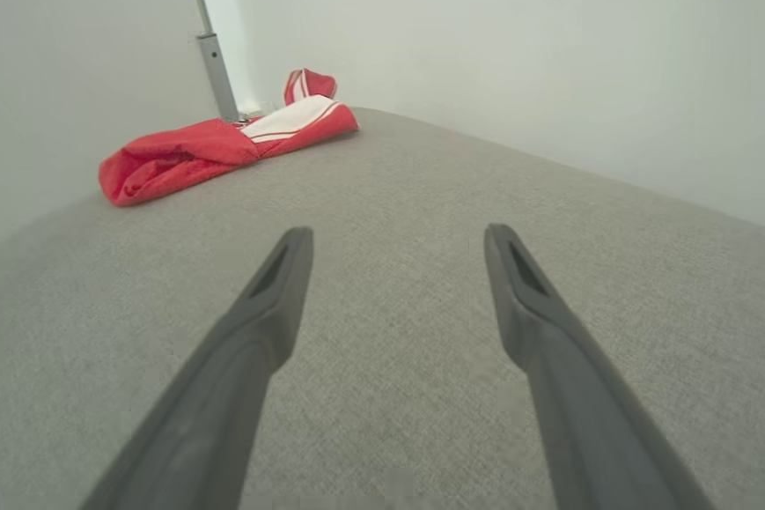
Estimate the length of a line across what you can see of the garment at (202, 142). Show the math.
True span ≈ 24.9 cm
Opposite edges: (99, 177), (333, 98)
Span in the image = √((333 − 99)² + (177 − 98)²) = 247 px
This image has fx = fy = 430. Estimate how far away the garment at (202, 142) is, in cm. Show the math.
Depth = focal length × true span / span in the image = 430 × 24.9 / 247 = 43.3 cm
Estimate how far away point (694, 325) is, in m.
0.231
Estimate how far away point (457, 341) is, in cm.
23.3
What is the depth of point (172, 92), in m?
1.032
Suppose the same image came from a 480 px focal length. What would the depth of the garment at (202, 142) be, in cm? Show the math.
Depth = focal length × true span / span in the image = 480 × 24.9 / 247 = 48.4 cm
